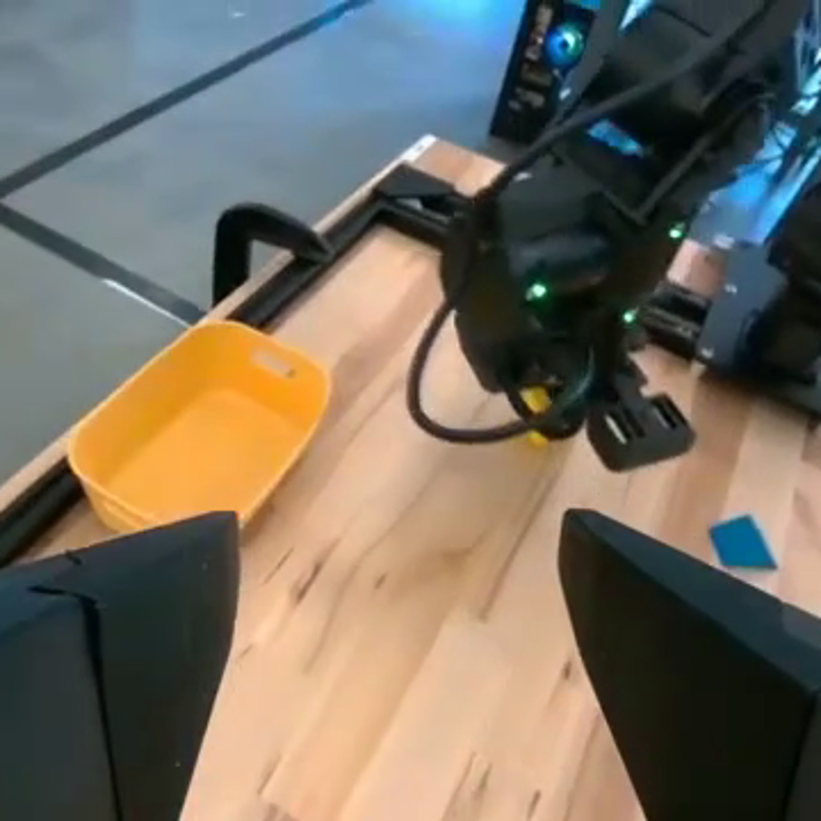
### For a two-finger grasp, how wide is the orange-yellow bin in mm?
roughly 112 millimeters

### Longest visible extent of the orange-yellow bin in mm?
roughly 163 millimeters

### Estimate how far from the lens the orange-yellow bin is. I need it in mm.
roughly 491 millimeters

